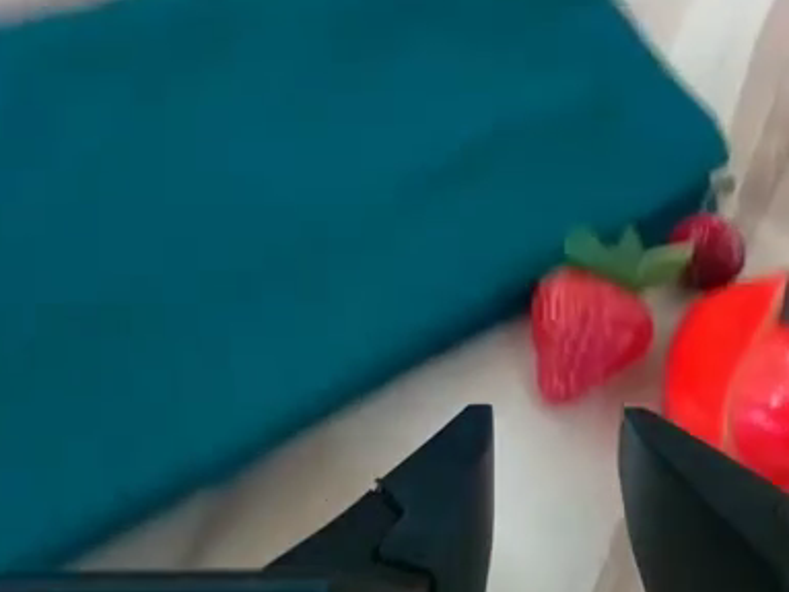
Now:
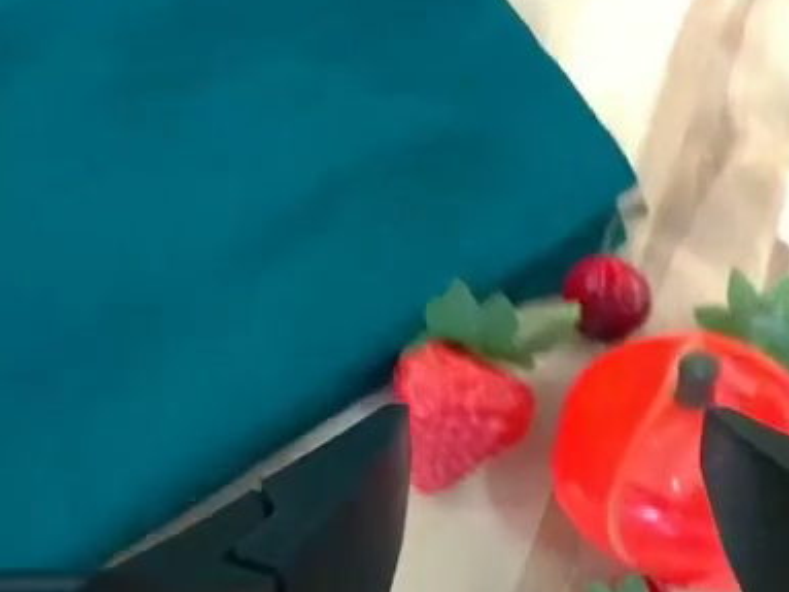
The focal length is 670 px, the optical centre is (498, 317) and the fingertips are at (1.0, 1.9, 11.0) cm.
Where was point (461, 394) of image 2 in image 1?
[596, 311]
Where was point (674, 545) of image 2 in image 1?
[782, 445]
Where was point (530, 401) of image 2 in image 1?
[650, 325]
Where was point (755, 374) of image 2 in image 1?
out of view
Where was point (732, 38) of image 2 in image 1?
out of view
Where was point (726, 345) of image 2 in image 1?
out of view
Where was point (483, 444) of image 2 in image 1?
[614, 354]
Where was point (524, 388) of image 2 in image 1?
[646, 314]
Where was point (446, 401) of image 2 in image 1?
[582, 316]
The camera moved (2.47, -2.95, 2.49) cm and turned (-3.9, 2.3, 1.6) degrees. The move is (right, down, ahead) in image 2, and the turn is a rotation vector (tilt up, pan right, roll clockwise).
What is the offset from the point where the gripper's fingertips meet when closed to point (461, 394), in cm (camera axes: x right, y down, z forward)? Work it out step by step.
In image 1: (596, 311)
Lens distortion: small
With the camera's turn undone = (596, 311) rotated by (3.9, -2.3, -1.6) degrees = (568, 263)
Shift in y = 263 − 394 = -131 px
Pixels from centre = 263 − 317 = -54 px
Depth = (focal length × move down − pixels from centre × move ahead) ÷ shift = (670 × (-2.95) − (-54) × 2.49) ÷ (-131) = (-1976.5 − (-134.46)) ÷ (-131) = -1842.04 ÷ (-131) = 14.1 cm
Right of the camera = (x − centre x) × depth ÷ focal length = (461 − 498) × 14.1 ÷ 670 = -0.8 cm
Down from the camera = (y − centre y) × depth ÷ focal length = (394 − 317) × 14.1 ÷ 670 = 1.6 cm
Offset = (right, down, depth) − fingertips = (-0.8, 1.6, 14.1) − (1.0, 1.9, 11.0) = (-1.8, -0.3, 3.1) cm
Is that point where the fingertips would close? no
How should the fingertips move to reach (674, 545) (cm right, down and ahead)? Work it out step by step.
In image 1: (782, 445)
Lens distortion: small
With the camera's turn undone = (782, 445) rotated by (3.9, -2.3, -1.6) degrees = (751, 389)
Shift in y = 389 − 545 = -156 px
Pixels from centre = 389 − 317 = 72 px
Depth = (focal length × move down − pixels from centre × move ahead) ÷ shift = (670 × (-2.95) − 72 × 2.49) ÷ (-156) = (-1976.5 − 179.28) ÷ (-156) = -2155.78 ÷ (-156) = 13.8 cm
Right of the camera = (x − centre x) × depth ÷ focal length = (674 − 498) × 13.8 ÷ 670 = 3.6 cm
Down from the camera = (y − centre y) × depth ÷ focal length = (545 − 317) × 13.8 ÷ 670 = 4.7 cm
Offset = (right, down, depth) − fingertips = (3.6, 4.7, 13.8) − (1.0, 1.9, 11.0) = (2.6, 2.8, 2.8) cm
Is that point where the fingertips would close? no
